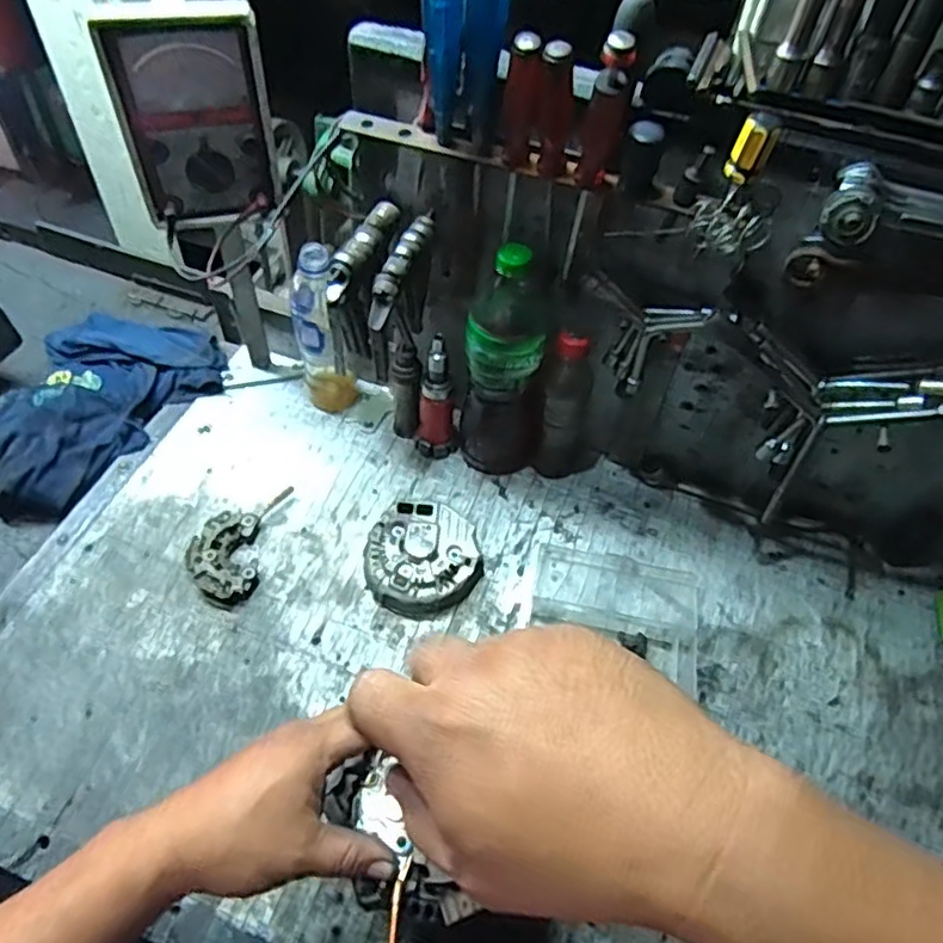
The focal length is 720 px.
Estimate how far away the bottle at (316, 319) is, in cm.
77.9
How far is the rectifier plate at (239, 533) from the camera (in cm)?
73.0
